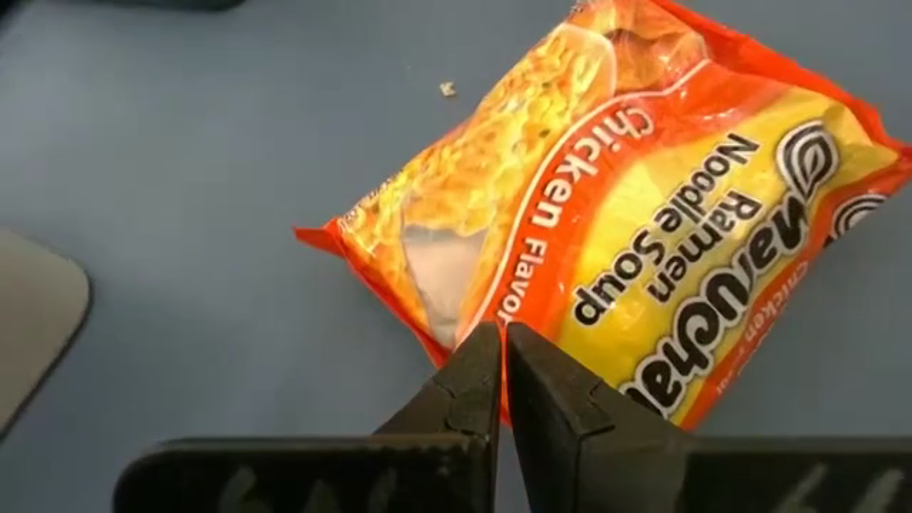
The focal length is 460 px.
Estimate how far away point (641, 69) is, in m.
0.131
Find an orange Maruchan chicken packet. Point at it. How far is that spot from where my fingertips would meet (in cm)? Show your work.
Where the fingertips would meet: at (503, 341), depth: about 11.0 cm
Orange Maruchan chicken packet: at (619, 214), depth: about 11.6 cm
Ahead = object depth - fingertip depth = 11.6 - 11.0 = 0.6 cm
Right of the fingertips: about 3.0 cm
Down from the fingertips: about -3.1 cm
Straight-line distance = sqrt(ahead^2 + right^2 + down^2) = sqrt(0.6^2 + 3.0^2 + (-3.1)^2) = 4.4 cm
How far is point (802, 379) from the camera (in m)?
0.128
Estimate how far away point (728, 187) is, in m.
0.116
